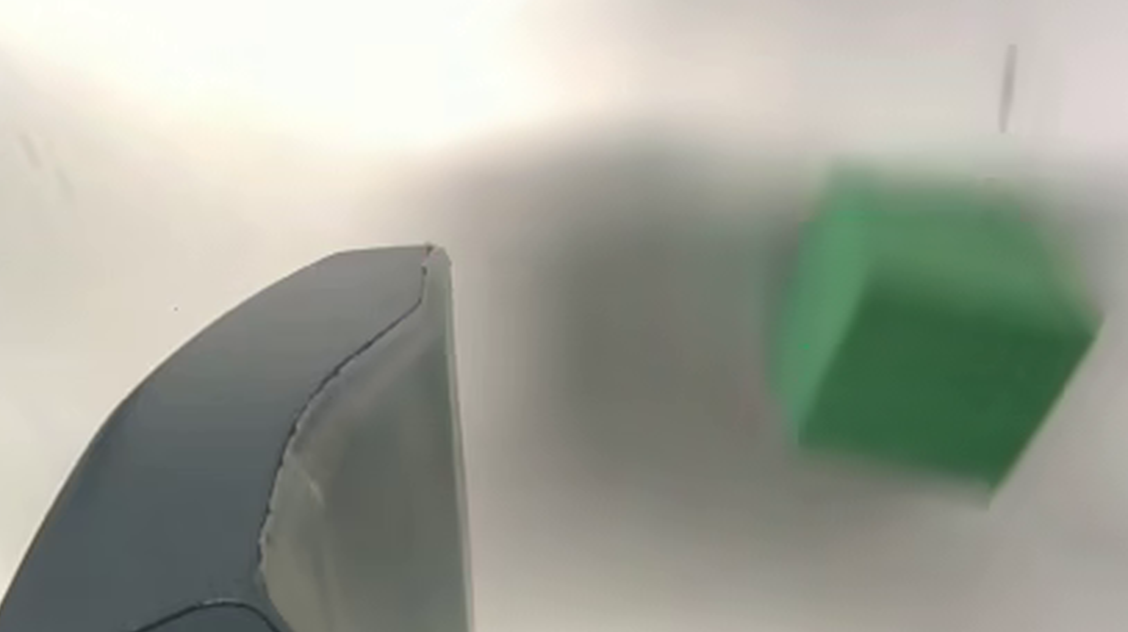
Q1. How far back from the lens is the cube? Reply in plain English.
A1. I'd say 18.3 cm.

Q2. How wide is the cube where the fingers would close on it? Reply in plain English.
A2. Approximately 5.5 cm.

